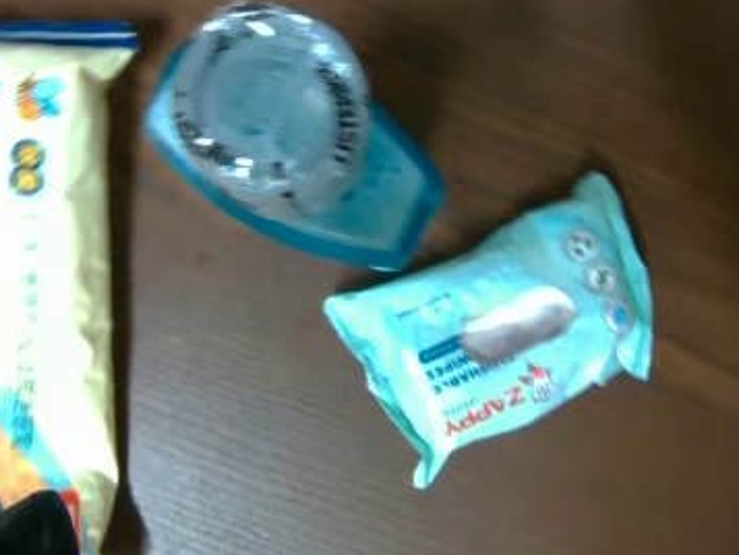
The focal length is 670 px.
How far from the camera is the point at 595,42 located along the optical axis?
0.286 meters

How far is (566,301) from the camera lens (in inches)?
9.84

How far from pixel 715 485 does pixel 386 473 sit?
0.146 m

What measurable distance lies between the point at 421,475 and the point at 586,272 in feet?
0.327

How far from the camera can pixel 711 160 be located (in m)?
0.287

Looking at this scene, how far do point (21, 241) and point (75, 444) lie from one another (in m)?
0.079

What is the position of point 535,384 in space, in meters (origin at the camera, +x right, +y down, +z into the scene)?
(0.062, 0.040, 0.249)

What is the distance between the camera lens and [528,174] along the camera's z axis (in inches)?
11.19

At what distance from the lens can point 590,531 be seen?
28.5 centimetres

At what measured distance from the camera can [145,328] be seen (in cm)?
27.8

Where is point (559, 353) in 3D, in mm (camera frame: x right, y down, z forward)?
(72, 28, 249)

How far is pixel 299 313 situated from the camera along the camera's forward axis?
0.280 meters

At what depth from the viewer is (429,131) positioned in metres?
0.283

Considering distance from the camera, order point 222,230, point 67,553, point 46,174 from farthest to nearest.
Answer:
1. point 222,230
2. point 46,174
3. point 67,553

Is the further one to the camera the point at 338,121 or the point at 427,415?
the point at 427,415

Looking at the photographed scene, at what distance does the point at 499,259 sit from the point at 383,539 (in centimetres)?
12.8

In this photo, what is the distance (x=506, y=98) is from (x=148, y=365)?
186 millimetres

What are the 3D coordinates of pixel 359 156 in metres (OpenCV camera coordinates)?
(-0.001, -0.020, 0.109)

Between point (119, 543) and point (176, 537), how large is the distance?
2.4cm

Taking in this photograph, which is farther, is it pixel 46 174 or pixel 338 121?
pixel 46 174

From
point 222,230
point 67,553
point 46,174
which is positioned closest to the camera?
point 67,553

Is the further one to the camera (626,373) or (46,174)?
(626,373)

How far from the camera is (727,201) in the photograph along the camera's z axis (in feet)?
0.943
